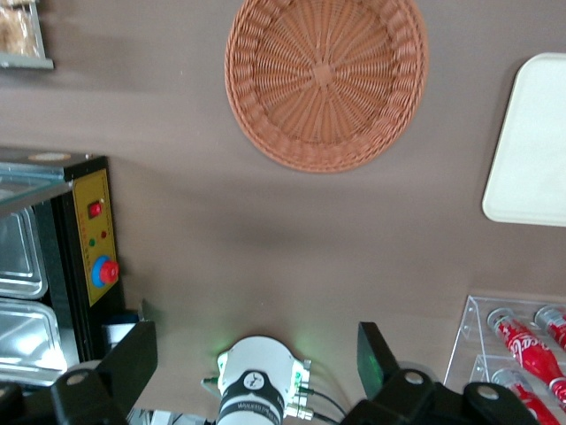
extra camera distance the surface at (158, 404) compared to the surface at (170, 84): 255mm
